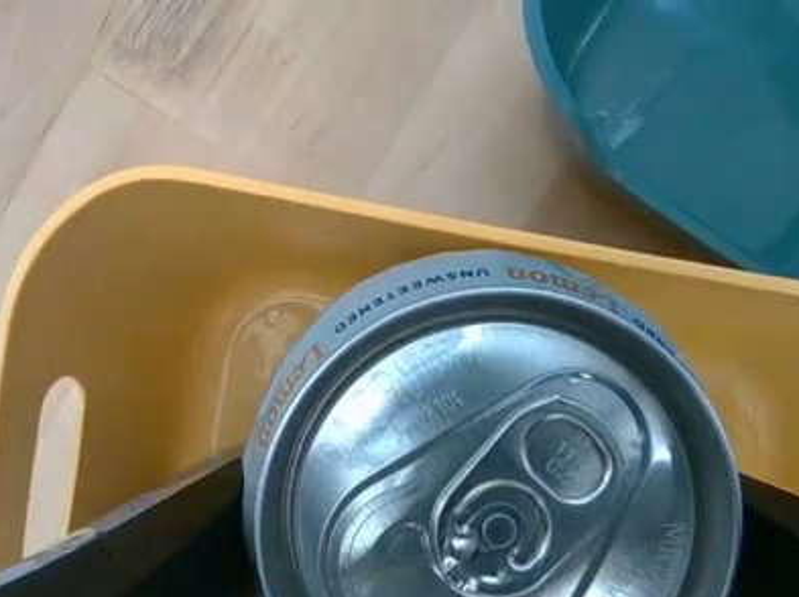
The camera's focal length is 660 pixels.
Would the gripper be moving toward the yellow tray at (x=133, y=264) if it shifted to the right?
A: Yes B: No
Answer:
B
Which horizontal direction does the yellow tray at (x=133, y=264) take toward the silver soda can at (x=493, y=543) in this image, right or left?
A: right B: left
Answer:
A
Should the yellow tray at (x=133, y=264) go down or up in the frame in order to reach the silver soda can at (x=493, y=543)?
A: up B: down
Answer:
B
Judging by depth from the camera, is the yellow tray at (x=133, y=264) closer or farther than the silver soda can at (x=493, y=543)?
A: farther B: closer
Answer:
A
